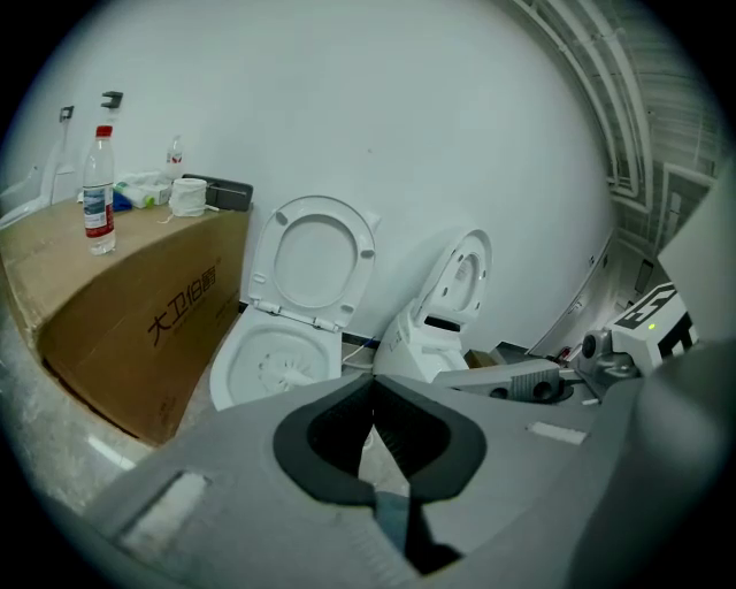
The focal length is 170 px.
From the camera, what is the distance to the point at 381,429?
91 mm

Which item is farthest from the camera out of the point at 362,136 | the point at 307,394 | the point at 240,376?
the point at 362,136

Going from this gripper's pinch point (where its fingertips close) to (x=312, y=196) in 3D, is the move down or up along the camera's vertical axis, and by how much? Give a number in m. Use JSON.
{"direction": "up", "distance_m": 0.312}

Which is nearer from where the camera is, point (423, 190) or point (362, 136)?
point (362, 136)

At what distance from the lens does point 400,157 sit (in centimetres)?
61.8

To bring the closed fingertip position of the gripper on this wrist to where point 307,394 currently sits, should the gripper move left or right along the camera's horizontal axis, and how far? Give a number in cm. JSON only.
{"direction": "left", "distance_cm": 3.8}

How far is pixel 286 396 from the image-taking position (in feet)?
0.23

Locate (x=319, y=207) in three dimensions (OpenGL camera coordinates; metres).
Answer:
(-0.136, 0.229, -0.433)

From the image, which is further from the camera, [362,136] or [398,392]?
[362,136]

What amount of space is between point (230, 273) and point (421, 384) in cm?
86.3

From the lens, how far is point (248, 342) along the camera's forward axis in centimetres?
48.2

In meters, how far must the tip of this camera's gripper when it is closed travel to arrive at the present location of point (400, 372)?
0.74

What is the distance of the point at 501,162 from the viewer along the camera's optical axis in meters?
0.65

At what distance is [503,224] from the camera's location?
0.84m

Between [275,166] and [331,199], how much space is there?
41.0 cm

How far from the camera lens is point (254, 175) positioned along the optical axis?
1.865 feet

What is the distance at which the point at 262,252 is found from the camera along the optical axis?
451 millimetres

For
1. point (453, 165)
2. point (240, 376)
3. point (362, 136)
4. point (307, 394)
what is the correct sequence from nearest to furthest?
point (307, 394) < point (240, 376) < point (362, 136) < point (453, 165)

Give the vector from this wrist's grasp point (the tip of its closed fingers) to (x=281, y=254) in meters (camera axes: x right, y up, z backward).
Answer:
(-0.268, 0.163, -0.364)

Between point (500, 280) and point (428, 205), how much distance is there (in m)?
0.79

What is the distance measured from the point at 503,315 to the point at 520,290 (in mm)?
260

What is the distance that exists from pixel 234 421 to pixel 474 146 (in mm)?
1076

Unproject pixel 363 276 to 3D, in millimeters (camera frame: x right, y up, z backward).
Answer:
(-17, 48, -540)

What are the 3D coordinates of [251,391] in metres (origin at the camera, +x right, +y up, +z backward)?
(-0.342, -0.289, -0.405)

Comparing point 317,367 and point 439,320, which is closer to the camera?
point 317,367

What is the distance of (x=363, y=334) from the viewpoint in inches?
43.96

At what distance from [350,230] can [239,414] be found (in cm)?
47.9
